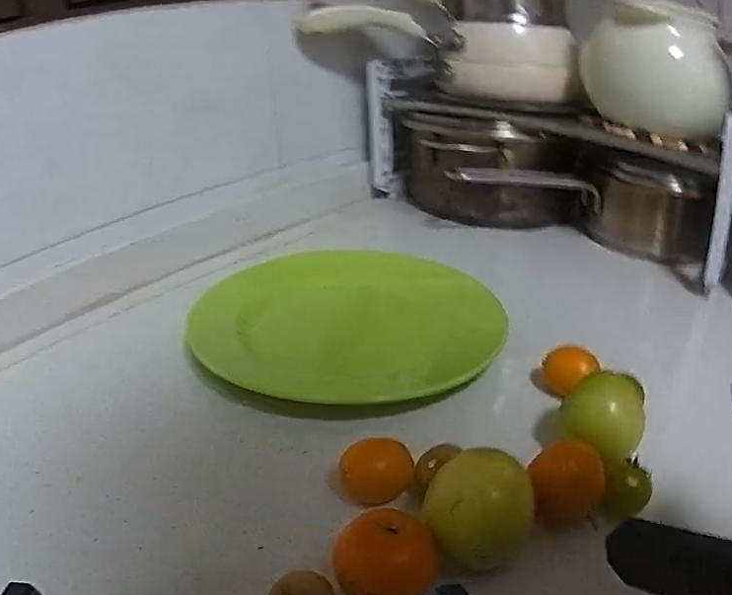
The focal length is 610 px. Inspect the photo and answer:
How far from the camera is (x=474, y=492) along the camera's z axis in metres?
0.229

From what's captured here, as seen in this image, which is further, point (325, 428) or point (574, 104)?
point (574, 104)

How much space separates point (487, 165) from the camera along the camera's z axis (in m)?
0.609

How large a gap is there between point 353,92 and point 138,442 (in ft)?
1.678

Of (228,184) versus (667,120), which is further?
(228,184)

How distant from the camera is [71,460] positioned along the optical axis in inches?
12.03

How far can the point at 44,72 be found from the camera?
16.28 inches

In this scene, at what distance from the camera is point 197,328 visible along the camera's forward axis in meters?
0.405

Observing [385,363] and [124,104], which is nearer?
[385,363]

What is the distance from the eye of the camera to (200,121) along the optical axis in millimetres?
546

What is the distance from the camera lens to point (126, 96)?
0.478 meters

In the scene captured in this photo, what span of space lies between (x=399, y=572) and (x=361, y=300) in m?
0.280

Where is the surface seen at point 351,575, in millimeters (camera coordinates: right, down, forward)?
(-3, 105, 214)

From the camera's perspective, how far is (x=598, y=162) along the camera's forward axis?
0.608 m

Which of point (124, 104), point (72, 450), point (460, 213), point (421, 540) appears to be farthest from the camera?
point (460, 213)

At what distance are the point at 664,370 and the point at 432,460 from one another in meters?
0.225

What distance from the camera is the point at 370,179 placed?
0.734 metres

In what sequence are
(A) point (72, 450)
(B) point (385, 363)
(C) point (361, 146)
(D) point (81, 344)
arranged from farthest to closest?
(C) point (361, 146), (D) point (81, 344), (B) point (385, 363), (A) point (72, 450)

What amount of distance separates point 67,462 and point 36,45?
0.328 meters

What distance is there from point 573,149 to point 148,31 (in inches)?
17.47

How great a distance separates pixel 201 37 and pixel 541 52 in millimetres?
335

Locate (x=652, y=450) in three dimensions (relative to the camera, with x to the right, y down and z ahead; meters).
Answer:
(0.173, 0.079, 0.323)

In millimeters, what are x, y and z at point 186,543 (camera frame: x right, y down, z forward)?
(-82, 113, 255)
